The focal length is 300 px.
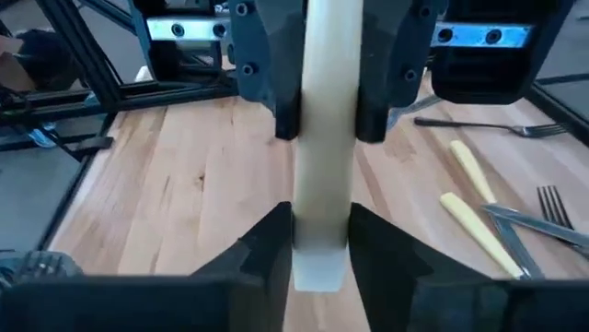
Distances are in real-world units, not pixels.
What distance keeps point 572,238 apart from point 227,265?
0.40 meters

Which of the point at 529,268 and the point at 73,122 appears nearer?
the point at 529,268

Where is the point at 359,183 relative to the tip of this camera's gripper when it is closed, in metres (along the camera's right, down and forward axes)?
(0.078, 0.008, 0.289)

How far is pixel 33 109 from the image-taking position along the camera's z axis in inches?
22.75

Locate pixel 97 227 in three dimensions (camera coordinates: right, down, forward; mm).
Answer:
(-252, 81, 382)

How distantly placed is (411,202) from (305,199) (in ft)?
1.03

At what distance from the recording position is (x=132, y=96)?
57.4 cm

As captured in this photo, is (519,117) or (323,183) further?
(519,117)

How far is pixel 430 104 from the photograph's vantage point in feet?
1.66

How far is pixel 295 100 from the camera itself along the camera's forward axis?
0.263ft

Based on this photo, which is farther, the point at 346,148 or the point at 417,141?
the point at 417,141

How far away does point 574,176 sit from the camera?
1.235 feet

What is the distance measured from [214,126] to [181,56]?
360 millimetres

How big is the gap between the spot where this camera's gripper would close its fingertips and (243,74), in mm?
73

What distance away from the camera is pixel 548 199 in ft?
1.16

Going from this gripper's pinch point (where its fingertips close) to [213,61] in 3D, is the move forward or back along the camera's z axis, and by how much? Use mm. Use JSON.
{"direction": "forward", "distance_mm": 55}

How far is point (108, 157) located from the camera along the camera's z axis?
18.86 inches

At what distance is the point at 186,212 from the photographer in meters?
0.39

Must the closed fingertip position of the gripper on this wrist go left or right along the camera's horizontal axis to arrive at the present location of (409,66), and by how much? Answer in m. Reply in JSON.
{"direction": "right", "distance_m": 0.040}

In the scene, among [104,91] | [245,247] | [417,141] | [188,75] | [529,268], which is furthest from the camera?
[104,91]

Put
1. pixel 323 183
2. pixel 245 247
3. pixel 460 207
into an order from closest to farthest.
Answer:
pixel 245 247 < pixel 323 183 < pixel 460 207

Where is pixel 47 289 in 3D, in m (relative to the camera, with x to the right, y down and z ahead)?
(-0.028, 0.014, 0.034)

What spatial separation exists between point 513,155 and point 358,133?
432mm

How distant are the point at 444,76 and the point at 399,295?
0.414 ft

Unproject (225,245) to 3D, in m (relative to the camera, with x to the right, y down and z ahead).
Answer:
(-0.078, 0.095, 0.348)

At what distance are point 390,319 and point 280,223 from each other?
0.04 m

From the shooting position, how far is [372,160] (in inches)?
16.82
